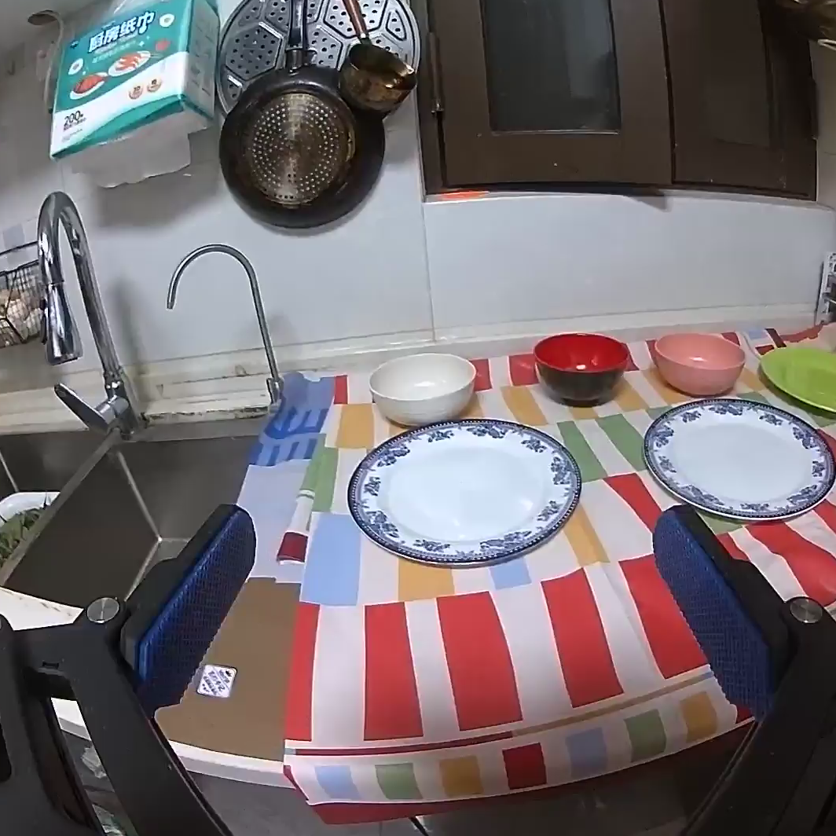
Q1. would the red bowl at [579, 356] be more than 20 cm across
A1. no

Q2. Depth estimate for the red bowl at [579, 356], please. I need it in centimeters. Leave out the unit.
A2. 62.6

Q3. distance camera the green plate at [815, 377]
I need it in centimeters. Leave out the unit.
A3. 58.5

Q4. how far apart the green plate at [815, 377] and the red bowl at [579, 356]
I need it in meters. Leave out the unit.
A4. 0.386

